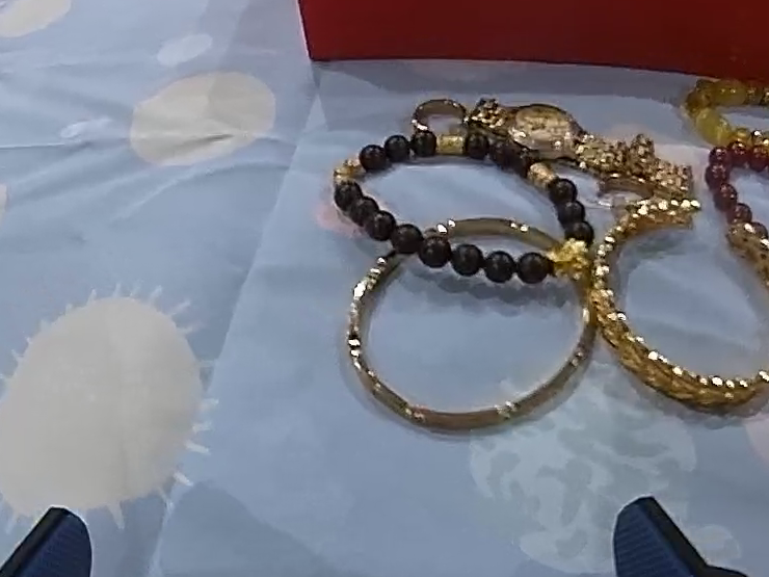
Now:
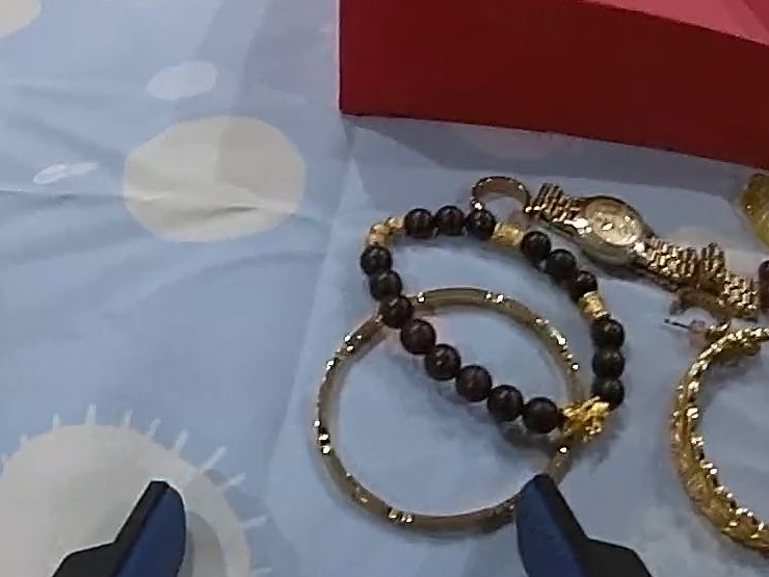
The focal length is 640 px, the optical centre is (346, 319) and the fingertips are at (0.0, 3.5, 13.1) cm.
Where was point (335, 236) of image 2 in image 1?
[298, 152]
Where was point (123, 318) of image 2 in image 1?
[120, 224]
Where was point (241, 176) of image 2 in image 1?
[223, 114]
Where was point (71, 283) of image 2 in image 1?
[84, 205]
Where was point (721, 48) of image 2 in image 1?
out of view
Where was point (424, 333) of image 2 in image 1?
[385, 219]
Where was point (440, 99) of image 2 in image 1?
[398, 40]
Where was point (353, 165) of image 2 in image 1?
[318, 99]
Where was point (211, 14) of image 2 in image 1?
out of view
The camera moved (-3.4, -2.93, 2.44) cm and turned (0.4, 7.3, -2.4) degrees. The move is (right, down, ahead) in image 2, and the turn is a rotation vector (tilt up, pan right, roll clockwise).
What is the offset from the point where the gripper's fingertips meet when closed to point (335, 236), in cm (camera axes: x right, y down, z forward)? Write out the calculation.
Same point in image 1: (298, 152)
Lens distortion: small
Without the rotation = (298, 152) rotated by (-0.4, -7.3, 2.4) degrees = (222, 150)
Disparity in x = 222 - 335 = -113 px
Pixels from centre = 222 - 346 = -124 px
Depth = (focal length * move right - pixels from centre * move ahead) / disparity = (640 * (-3.4) - (-124) * 2.44) / (-113) = (-2176 - (-302.56)) / (-113) = -1873.44 / (-113) = 16.6 cm
Right of the camera = (x - centre x) * depth / focal length = (335 - 346) * 16.6 / 640 = -0.3 cm
Down from the camera = (y - centre y) * depth / focal length = (236 - 319) * 16.6 / 640 = -2.2 cm
Offset = (right, down, depth) - fingertips = (-0.3, -2.2, 16.6) - (0.0, 3.5, 13.1) = (-0.3, -5.7, 3.5) cm
Between the fingers? no
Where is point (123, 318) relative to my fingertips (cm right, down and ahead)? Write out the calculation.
Same point in image 1: (120, 224)
Lens distortion: small
Without the rotation = (120, 224) rotated by (-0.4, -7.3, 2.4) degrees = (28, 212)
Disparity in y = 212 - 318 = -106 px
Pixels from centre = 212 - 319 = -107 px
Depth = (focal length * move down - pixels from centre * move ahead) / disparity = (640 * (-2.93) - (-107) * 2.44) / (-106) = (-1875.2 - (-261.08)) / (-106) = -1614.12 / (-106) = 15.2 cm
Right of the camera: about -5.6 cm
Down from the camera: about 0.0 cm
Offset = (right, down, depth) - fingertips = (-5.6, 0.0, 15.2) - (0.0, 3.5, 13.1) = (-5.6, -3.5, 2.1) cm
Between the fingers? no
